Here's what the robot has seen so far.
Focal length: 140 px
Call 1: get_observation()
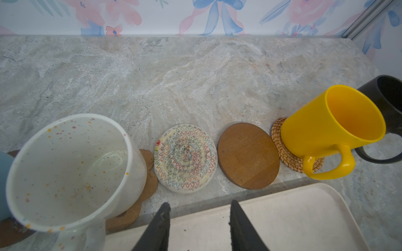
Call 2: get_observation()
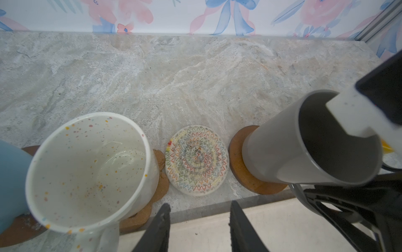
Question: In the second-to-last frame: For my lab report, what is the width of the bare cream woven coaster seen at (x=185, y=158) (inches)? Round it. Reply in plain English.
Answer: The physical width of the bare cream woven coaster seen at (x=185, y=158) comes out to 4 inches.

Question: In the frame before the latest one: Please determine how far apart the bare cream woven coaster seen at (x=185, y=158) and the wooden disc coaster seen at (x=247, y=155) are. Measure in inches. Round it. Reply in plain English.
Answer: In the real scene, the bare cream woven coaster seen at (x=185, y=158) and the wooden disc coaster seen at (x=247, y=155) are separated by 4 inches, point to point.

